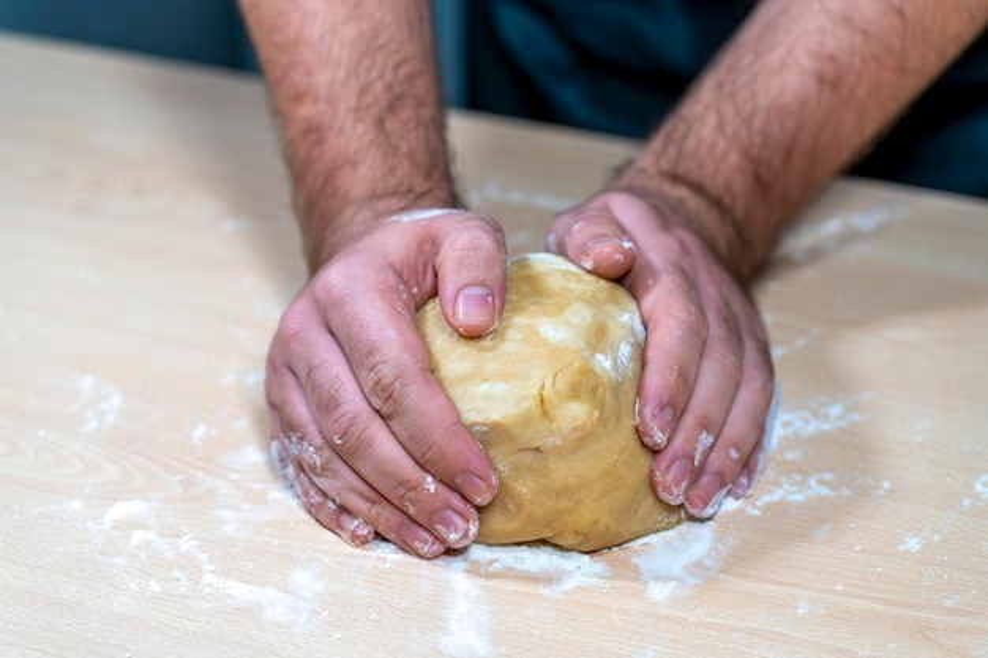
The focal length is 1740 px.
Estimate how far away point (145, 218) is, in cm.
114.6
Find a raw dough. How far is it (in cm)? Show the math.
Pixel: (554, 409)
Edges: (516, 257), (592, 548)
Size in the image = √((592 - 516)² + (548 - 257)²) = 301 px
Physical size ≈ 14.5 cm
Depth = focal length · physical size / size in the image = 1740 · 14.5 / 301 = 83.8 cm
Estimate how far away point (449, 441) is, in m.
0.817
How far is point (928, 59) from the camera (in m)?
1.069
